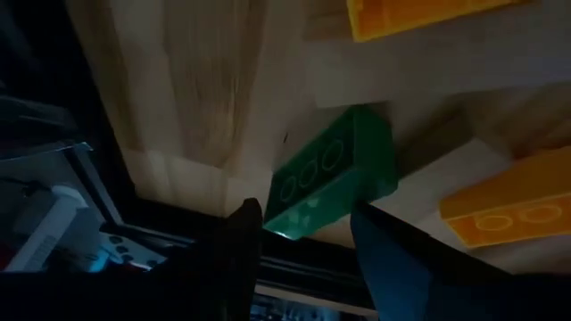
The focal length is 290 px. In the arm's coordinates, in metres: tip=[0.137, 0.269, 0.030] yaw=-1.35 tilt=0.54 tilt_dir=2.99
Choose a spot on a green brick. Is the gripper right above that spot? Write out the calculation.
Green brick: pixel (340, 173)
Where the gripper would land: (317, 195)
Gap right in the image ≈ 0.007 m
Gap up in the image ≈ 0.014 m
Image right, in the arm's axes = (cos(yaw), sin(yaw)) = (cos(-1.35), sin(-1.35)) = (0.219, -0.976)
Image up, in the arm's axes = (-sin(yaw), cos(yaw)) = (0.976, 0.219)
Move = gap right × image right + gap up × image up = 0.007 × (0.219, -0.976) + 0.014 × (0.976, 0.219) = (0.015, -0.004) m
Target = tip + move = (0.137, 0.269) + (0.015, -0.004) = (0.152, 0.265) m
Distance to move = √(0.015² + (-0.004)²) = 0.016 m
Lined up (within 0.02 m)? 0.016 < 0.02, so yes
